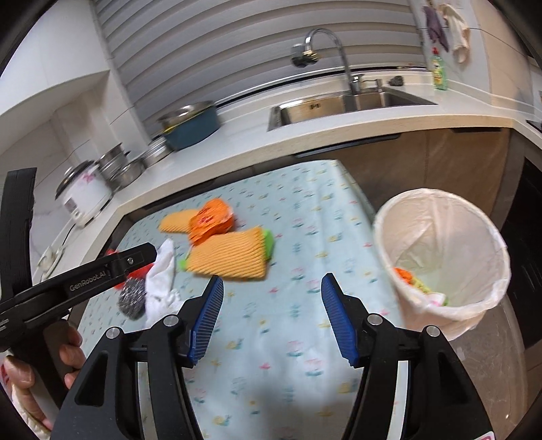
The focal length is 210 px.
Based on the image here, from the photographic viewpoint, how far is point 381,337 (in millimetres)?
62

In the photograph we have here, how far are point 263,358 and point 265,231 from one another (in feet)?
0.60

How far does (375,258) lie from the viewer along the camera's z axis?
0.24 m

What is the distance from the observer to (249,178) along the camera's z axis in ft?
1.72

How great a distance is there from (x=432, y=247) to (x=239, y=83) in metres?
1.05

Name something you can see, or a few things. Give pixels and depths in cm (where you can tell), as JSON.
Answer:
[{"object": "lined white bin", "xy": [440, 257], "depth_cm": 35.1}, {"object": "foam net", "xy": [227, 259]}]

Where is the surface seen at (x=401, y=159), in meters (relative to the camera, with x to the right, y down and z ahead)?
(0.364, -0.191, 0.490)

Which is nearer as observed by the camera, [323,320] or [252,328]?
[323,320]

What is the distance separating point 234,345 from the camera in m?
0.22

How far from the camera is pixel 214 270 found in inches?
11.35

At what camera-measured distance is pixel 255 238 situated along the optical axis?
0.27 metres

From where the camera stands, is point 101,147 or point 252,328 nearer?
point 252,328

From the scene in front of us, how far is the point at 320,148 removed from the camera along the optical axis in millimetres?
480

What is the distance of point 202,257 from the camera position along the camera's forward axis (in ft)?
1.01

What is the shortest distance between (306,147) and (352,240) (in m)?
0.29

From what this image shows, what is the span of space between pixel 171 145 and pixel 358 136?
0.77m

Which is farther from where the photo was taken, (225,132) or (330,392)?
(225,132)

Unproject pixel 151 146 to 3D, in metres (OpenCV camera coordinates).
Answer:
(-0.717, -0.480, 1.028)
